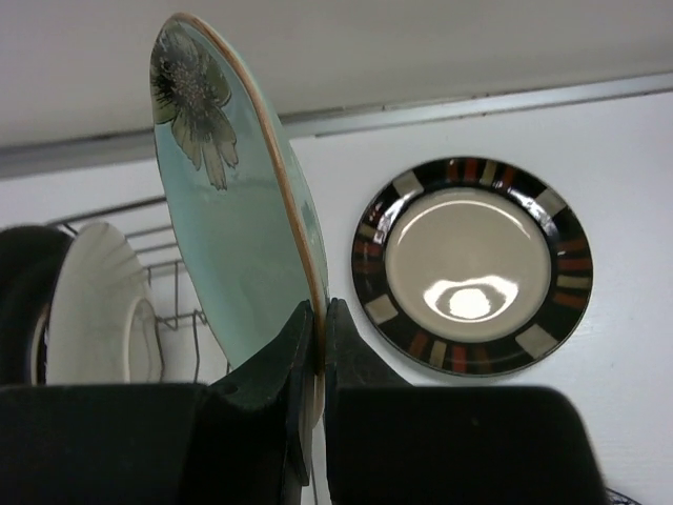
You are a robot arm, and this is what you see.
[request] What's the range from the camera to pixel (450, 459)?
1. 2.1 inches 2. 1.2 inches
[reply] 2
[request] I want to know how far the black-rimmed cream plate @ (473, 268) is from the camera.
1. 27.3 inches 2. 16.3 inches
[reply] 2
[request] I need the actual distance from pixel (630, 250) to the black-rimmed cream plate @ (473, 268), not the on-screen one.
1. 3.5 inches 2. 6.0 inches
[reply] 2
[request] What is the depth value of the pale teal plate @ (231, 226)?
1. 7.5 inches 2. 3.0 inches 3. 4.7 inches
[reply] 1
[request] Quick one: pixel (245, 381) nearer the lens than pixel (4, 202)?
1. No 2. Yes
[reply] 2
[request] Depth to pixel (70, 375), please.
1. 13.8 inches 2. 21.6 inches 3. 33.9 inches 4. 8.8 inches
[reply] 4
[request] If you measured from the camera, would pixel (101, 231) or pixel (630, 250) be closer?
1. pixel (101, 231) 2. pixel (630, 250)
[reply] 1
